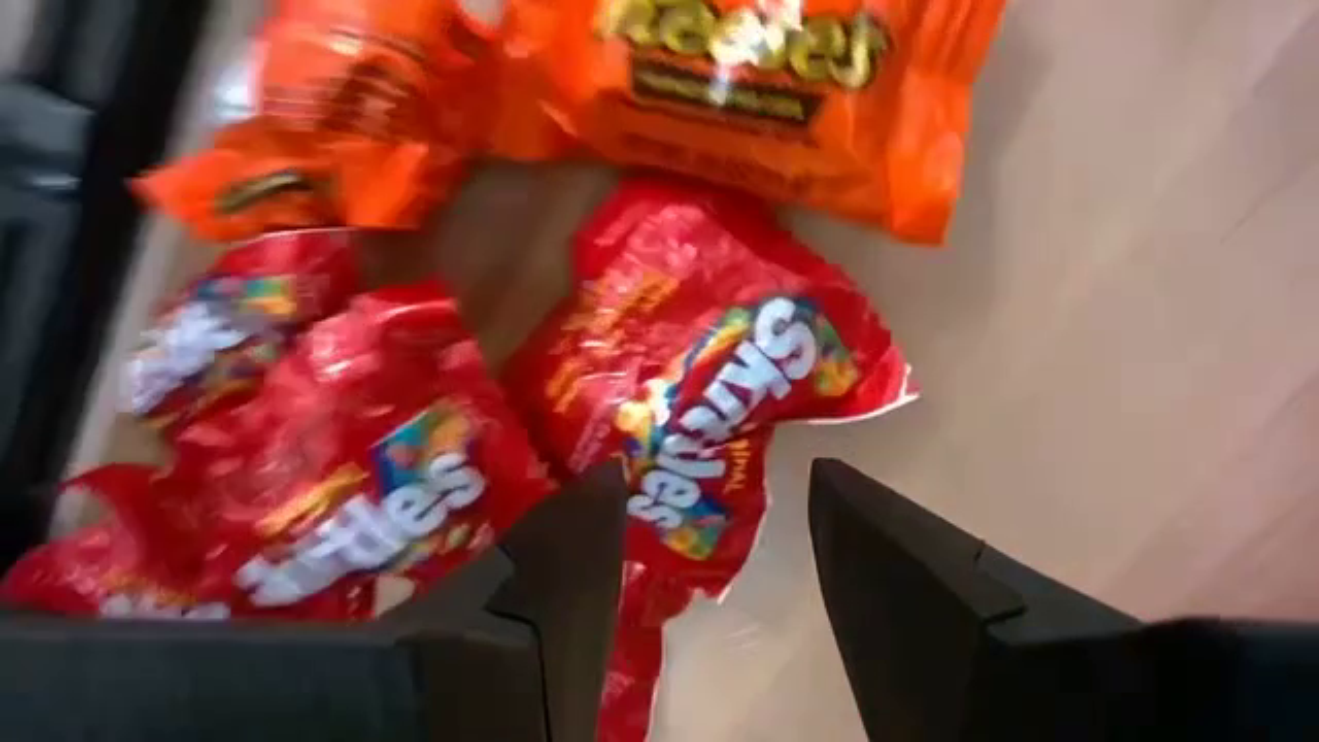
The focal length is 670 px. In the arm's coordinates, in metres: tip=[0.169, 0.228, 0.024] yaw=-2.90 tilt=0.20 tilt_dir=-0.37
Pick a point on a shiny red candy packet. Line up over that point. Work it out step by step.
Shiny red candy packet: pixel (281, 281)
Where the gripper would land: (729, 471)
Gap right in the picture: about -0.081 m
Gap up in the picture: about 0.033 m
Picture right, in the arm's axes = (cos(yaw), sin(yaw)) = (cos(-2.90), sin(-2.90)) = (-0.971, -0.239)
Picture up, in the arm's axes = (-sin(yaw), cos(yaw)) = (0.239, -0.971)
Move = gap right * picture right + gap up * picture up = -0.081 * (-0.971, -0.239) + 0.033 * (0.239, -0.971) = (0.087, -0.013) m
Target = tip + move = (0.169, 0.228) + (0.087, -0.013) = (0.256, 0.215) m
Distance to move = sqrt(0.087^2 + (-0.013)^2) = 0.088 m
Already lined up (within 0.02 m)? 0.088 >= 0.02, so no
